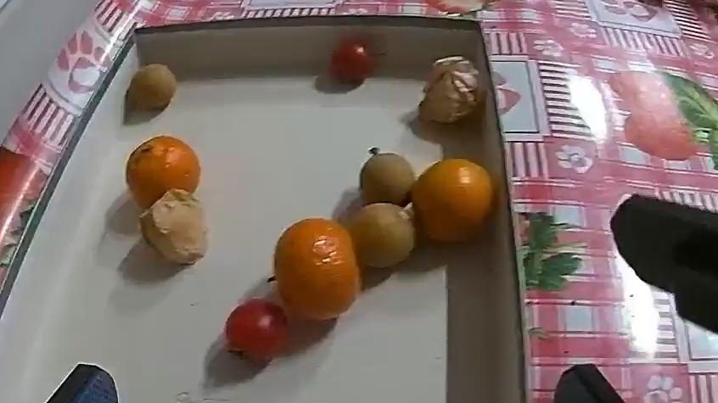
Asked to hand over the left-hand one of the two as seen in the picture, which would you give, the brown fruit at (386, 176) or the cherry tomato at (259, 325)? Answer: The cherry tomato
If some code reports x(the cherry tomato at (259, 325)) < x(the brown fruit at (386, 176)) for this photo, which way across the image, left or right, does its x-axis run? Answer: Right
